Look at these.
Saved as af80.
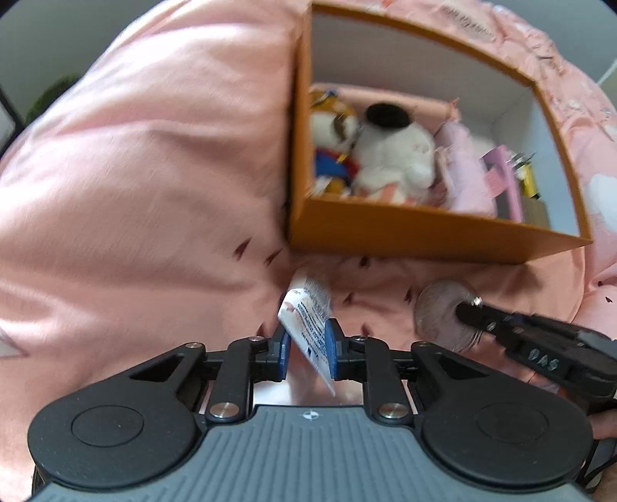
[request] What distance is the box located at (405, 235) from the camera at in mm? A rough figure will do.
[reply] 200 mm.
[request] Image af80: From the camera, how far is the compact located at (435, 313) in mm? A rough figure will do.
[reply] 238 mm.
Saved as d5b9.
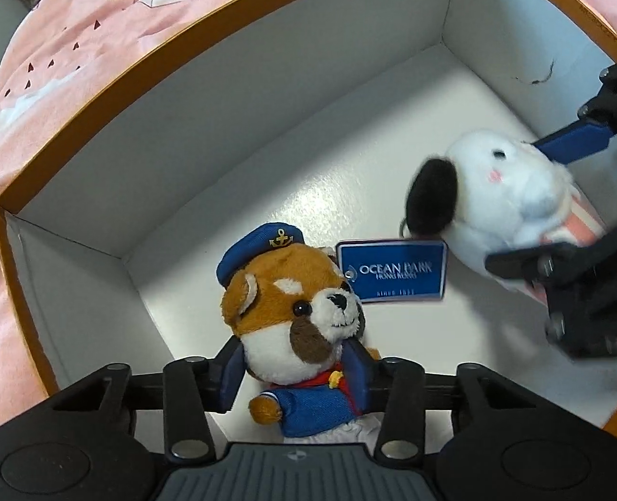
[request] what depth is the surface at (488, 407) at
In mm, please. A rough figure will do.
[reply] 68 mm.
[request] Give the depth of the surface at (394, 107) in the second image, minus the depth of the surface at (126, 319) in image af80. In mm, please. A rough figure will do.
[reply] 92 mm.
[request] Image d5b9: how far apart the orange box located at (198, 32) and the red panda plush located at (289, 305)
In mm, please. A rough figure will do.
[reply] 116 mm.
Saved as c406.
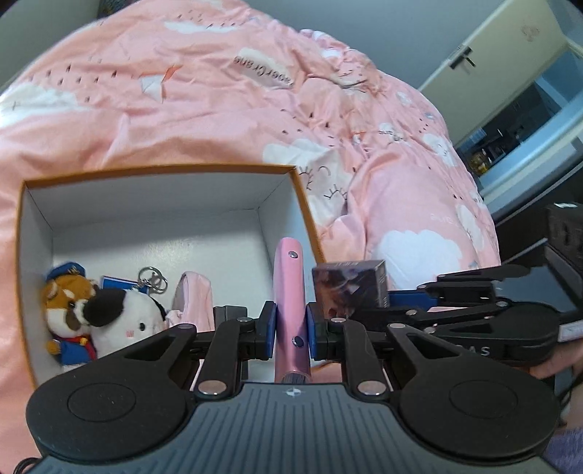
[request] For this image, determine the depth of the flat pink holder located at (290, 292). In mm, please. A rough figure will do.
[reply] 149 mm.
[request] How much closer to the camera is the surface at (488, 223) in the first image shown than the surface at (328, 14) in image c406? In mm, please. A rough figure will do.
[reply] 1164 mm.
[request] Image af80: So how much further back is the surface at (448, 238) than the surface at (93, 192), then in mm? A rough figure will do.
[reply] 105 mm.
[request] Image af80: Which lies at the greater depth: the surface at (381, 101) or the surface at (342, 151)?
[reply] The surface at (381, 101).
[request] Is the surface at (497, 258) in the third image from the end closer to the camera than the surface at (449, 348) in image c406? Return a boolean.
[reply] False
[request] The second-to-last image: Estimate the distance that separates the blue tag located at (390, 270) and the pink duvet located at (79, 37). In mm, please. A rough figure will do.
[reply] 419 mm.
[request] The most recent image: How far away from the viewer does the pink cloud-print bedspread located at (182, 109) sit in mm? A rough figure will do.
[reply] 393 mm.
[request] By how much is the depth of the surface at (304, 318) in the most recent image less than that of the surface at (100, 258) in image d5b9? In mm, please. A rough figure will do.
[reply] 45 mm.
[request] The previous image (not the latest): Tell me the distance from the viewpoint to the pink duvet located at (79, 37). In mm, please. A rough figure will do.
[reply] 293 mm.
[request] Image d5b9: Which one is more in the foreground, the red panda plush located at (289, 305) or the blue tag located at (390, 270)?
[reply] The red panda plush.
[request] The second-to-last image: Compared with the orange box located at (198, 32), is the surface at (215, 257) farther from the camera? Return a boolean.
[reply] True
